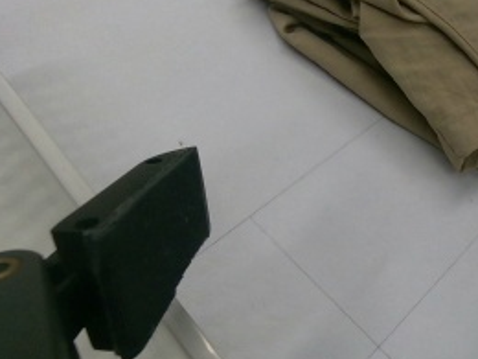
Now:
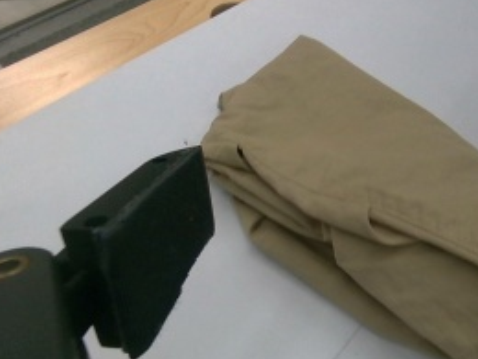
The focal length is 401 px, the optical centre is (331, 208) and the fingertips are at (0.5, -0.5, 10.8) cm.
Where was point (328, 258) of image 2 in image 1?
[353, 53]
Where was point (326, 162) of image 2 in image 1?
out of view
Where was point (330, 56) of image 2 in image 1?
out of view
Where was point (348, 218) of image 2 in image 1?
out of view
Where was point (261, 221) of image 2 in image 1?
[296, 26]
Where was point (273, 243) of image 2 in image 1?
[303, 40]
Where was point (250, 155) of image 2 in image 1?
out of view
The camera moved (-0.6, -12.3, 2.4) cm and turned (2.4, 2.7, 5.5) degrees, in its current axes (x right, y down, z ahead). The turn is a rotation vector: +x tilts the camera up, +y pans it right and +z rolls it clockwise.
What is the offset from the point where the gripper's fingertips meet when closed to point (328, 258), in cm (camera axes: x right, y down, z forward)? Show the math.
In image 1: (353, 53)
Lens distortion: small
Corrected for the turn = (353, 53) rotated by (-2.4, -2.7, -5.5) degrees = (320, 72)
Disparity in y = 72 - 258 = -186 px
Pixels from centre = 72 - 208 = -136 px
Depth = (focal length · move down - pixels from centre · move ahead) / disparity = (401 · (-12.3) - (-136) · 2.4) / (-186) = (-4932.3 - (-326.4)) / (-186) = -4605.9 / (-186) = 24.8 cm
Right of the camera = (x - centre x) · depth / focal length = (328 - 331) · 24.8 / 401 = -0.2 cm
Down from the camera = (y - centre y) · depth / focal length = (258 - 208) · 24.8 / 401 = 3.1 cm
Offset = (right, down, depth) - fingertips = (-0.2, 3.1, 24.8) - (0.5, -0.5, 10.8) = (-0.7, 3.6, 14.0) cm
Between the fingers? no
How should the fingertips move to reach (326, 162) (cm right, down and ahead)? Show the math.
In image 1: out of view, so can't triangulate
Estimated depth ≈ 24.3 cm
Right of the camera = (x - centre x) · depth / focal length = (326 - 331) · 24.3 / 401 = -0.3 cm
Down from the camera = (y - centre y) · depth / focal length = (162 - 208) · 24.3 / 401 = -2.8 cm
Offset = (right, down, depth) - fingertips = (-0.3, -2.8, 24.3) - (0.5, -0.5, 10.8) = (-0.8, -2.3, 13.5) cm
Between the fingers? no
